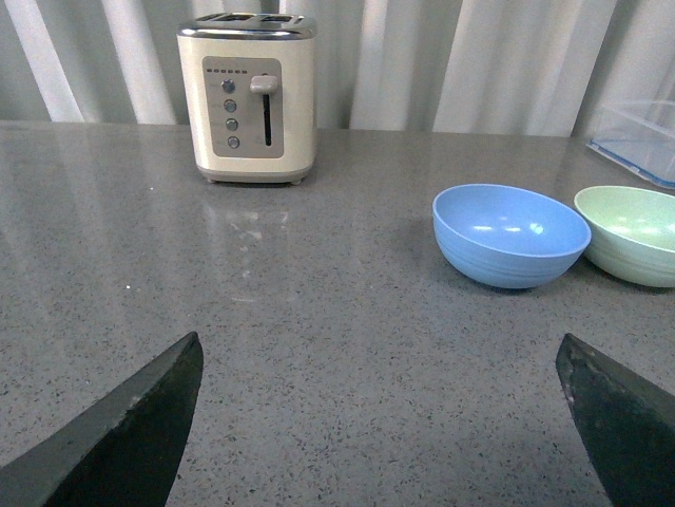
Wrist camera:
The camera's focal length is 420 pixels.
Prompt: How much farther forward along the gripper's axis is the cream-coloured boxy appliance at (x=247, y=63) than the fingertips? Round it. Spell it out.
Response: Forty-two centimetres.

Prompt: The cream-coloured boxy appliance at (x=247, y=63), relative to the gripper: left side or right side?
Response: Left.

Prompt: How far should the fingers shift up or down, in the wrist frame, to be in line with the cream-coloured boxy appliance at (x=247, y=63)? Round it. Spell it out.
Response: Up: three centimetres.

